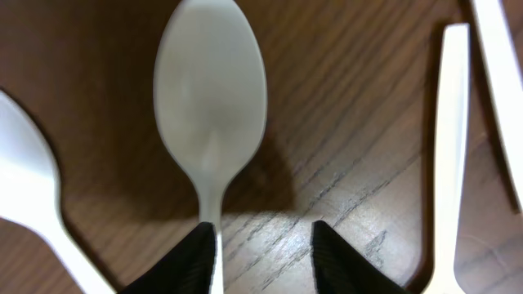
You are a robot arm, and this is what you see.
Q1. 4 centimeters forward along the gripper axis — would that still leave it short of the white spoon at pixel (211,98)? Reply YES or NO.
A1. NO

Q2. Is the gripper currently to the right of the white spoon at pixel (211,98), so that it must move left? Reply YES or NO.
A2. YES

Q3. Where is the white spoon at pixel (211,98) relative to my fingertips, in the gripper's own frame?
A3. 1.8 centimeters left; 4.5 centimeters up; 2.8 centimeters forward

